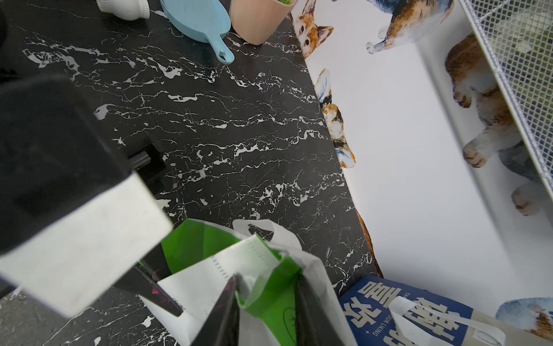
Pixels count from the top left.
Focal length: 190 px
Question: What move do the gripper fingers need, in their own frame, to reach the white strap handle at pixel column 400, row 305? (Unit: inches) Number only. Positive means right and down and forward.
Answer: 9.2, 10.1, 5.9

